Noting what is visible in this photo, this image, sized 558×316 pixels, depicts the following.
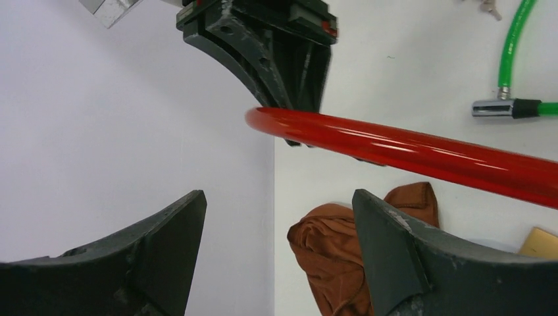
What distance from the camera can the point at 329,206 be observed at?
0.533m

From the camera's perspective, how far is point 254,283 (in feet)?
2.393

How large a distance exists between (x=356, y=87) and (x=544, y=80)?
0.274 meters

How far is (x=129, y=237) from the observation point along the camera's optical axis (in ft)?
0.278

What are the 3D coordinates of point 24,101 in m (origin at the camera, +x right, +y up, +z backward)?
(-0.503, 0.112, -0.545)

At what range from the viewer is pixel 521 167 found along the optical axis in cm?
8.6

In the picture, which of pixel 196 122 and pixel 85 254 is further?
pixel 196 122

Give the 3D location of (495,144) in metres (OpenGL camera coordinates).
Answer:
(0.239, 0.016, -0.319)

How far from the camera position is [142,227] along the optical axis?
9.4 centimetres

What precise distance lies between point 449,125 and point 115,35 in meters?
0.702

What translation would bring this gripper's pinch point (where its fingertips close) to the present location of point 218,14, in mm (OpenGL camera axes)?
(-35, 101, -12)

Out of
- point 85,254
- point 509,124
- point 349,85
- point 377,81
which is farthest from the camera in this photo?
point 349,85

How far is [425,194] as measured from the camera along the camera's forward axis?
1.241 feet

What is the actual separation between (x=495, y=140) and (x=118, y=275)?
37.9 centimetres

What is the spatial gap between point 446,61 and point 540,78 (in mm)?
109

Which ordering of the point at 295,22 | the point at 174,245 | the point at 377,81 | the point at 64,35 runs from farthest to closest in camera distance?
the point at 64,35 > the point at 377,81 > the point at 295,22 > the point at 174,245

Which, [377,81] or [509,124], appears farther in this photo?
[377,81]

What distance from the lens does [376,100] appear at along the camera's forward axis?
475 mm

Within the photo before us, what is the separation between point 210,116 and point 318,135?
2.144 feet

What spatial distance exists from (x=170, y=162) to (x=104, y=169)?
0.133 metres

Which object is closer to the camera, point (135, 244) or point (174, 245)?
point (135, 244)

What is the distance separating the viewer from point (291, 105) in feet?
0.693

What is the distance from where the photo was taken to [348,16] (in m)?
0.555

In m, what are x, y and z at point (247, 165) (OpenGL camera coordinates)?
(-0.098, -0.018, -0.768)

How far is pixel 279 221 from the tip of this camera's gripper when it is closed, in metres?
0.589

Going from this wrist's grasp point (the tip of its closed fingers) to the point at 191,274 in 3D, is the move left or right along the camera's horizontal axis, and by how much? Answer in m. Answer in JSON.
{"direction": "left", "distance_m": 0.038}

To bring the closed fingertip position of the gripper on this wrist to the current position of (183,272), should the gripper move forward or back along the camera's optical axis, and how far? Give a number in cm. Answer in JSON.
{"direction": "back", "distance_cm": 3.6}
